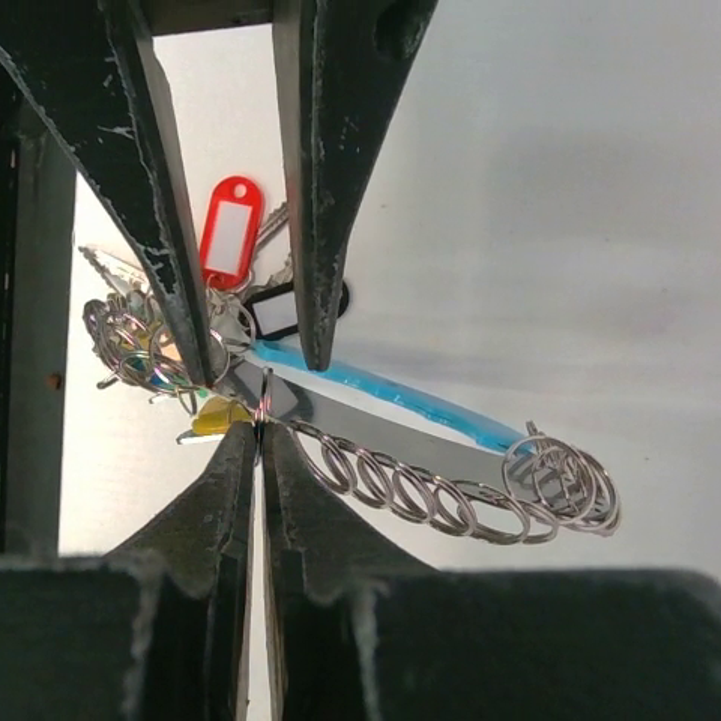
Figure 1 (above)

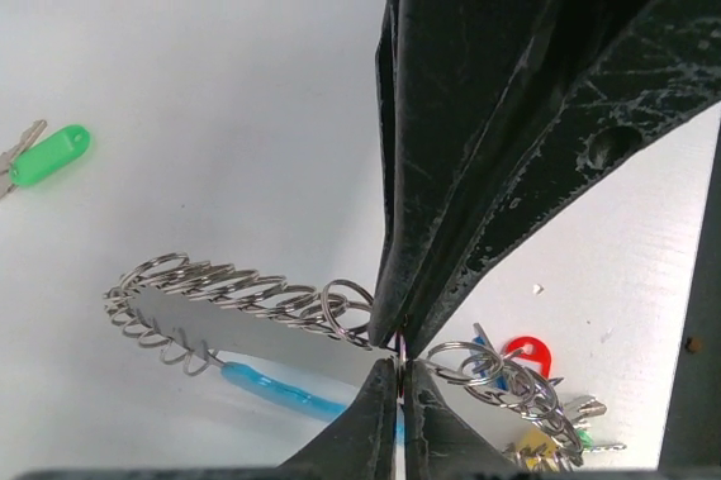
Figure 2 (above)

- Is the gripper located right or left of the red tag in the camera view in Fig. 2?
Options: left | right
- left
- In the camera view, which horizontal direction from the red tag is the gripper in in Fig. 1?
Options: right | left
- right
